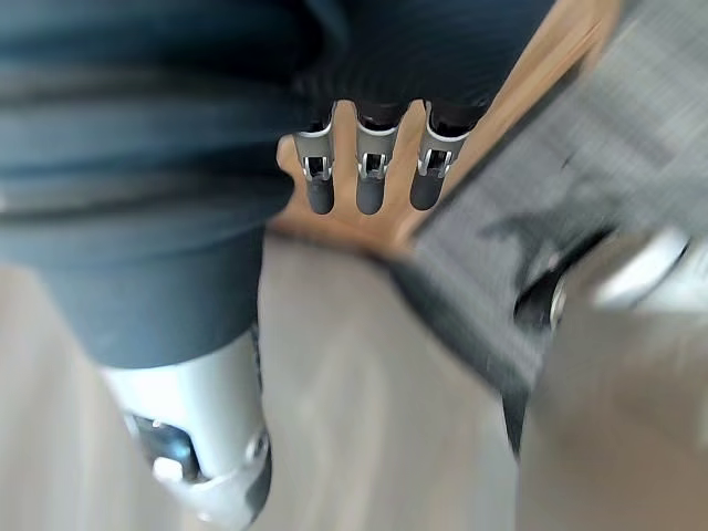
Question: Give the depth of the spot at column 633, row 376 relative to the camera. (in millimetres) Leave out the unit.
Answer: 218

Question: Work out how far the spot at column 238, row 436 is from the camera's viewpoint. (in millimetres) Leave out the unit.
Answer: 90

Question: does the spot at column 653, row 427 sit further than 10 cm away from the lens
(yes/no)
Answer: yes

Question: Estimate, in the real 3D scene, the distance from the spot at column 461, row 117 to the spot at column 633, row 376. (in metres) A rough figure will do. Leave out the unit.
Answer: 0.22

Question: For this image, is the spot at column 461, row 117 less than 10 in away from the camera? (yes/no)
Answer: yes

